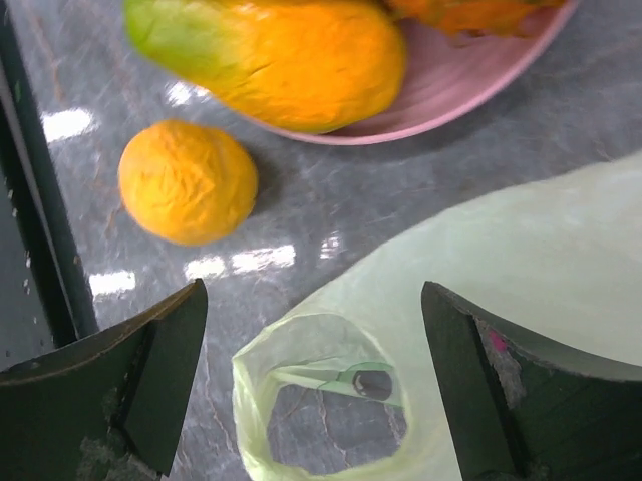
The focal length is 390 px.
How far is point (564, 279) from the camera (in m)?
0.199
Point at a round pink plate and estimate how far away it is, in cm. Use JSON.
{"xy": [451, 79], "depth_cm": 18.3}
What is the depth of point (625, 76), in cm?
18.0
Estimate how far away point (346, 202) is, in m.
0.212
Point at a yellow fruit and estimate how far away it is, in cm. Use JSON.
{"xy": [188, 179], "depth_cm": 16.0}
